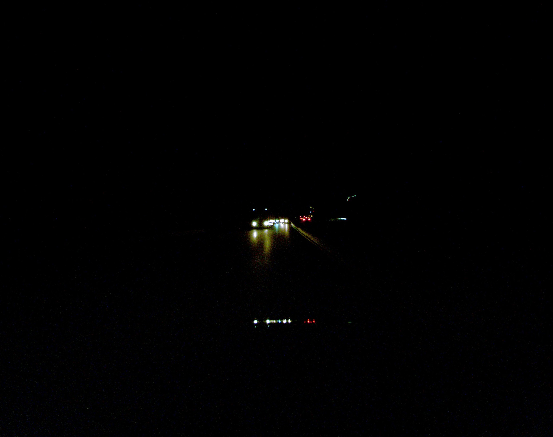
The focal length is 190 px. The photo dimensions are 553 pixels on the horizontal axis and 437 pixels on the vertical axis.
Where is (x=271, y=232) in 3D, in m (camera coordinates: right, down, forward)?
(-0.73, 1.36, 22.45)

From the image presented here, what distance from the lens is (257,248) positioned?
10827 mm

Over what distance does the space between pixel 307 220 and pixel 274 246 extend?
4136 centimetres

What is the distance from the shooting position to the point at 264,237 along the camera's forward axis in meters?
16.9

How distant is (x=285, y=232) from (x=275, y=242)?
9455mm

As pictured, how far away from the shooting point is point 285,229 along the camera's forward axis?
28140 mm

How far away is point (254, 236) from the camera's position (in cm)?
1801

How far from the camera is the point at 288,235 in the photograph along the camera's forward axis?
1869cm

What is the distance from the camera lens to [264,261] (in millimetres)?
7555

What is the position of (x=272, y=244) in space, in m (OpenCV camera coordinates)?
(-0.34, 1.51, 12.38)

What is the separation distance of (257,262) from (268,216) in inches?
943

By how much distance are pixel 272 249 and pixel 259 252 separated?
2.84ft

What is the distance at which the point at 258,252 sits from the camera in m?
9.46

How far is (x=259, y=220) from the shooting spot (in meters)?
31.0

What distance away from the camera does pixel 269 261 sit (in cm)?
756

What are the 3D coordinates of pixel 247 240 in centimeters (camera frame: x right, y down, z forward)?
(-241, 155, 1548)
